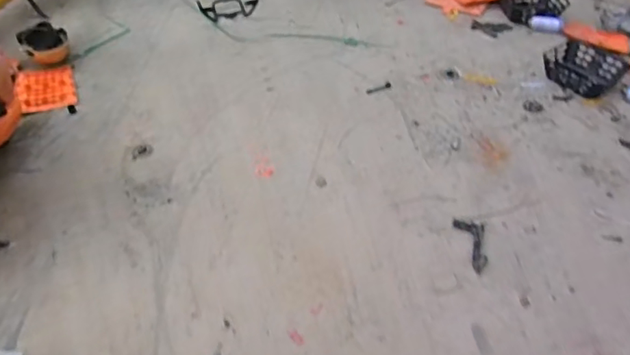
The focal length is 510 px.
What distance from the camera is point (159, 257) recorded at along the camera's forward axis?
170.6 centimetres

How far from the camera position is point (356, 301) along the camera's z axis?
61.91 inches

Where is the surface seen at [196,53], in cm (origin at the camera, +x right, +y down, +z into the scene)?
(-60.3, -63.5, 261.5)

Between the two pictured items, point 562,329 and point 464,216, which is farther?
point 464,216

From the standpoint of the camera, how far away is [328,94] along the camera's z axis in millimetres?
2280

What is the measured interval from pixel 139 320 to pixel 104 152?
2.724 feet

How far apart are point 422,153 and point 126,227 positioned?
3.784 ft

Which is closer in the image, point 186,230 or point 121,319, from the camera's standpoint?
point 121,319

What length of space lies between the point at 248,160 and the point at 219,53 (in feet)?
2.726

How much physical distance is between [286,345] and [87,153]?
1.202 m

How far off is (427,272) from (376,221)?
254mm

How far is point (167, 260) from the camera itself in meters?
1.701

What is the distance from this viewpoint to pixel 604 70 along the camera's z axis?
2.377 meters

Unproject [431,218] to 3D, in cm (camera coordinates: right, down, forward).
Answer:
(40.8, 14.3, 180.0)

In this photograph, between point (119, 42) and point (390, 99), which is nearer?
point (390, 99)

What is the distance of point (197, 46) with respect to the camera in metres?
2.649

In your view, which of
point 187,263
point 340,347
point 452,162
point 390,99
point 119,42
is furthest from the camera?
point 119,42

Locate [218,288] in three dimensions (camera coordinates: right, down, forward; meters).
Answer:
(-0.306, 0.354, 1.629)

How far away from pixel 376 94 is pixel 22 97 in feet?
5.143

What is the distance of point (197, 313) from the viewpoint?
5.131ft

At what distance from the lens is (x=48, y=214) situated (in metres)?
1.846

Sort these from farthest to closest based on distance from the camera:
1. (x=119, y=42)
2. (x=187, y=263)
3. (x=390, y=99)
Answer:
1. (x=119, y=42)
2. (x=390, y=99)
3. (x=187, y=263)

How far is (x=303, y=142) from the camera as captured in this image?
2099 mm
